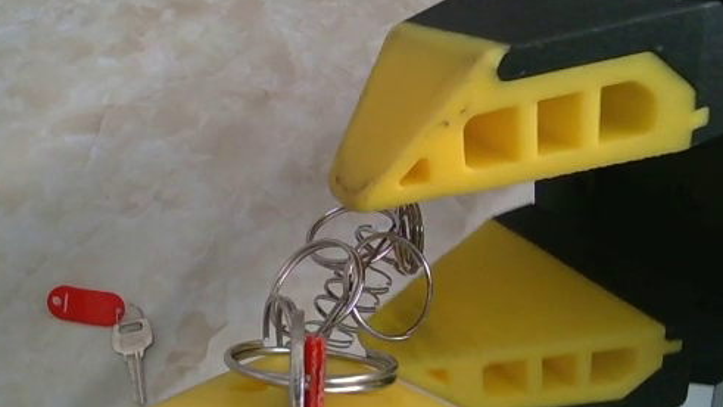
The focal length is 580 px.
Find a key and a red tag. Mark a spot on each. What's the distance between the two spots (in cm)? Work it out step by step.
Key: at (133, 331), depth ≈ 36.9 cm
Red tag: at (71, 304), depth ≈ 36.6 cm
Offset in the image plane ≈ 4.2 cm
Depth offset = 36.9 - 36.6 = 0.3 cm
Straight-line distance = √(offset in the image plane² + depth offset²) = √(4.2² + 0.3²) = 4.2 cm
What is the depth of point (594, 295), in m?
0.13
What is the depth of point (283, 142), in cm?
47.7
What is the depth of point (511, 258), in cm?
15.0
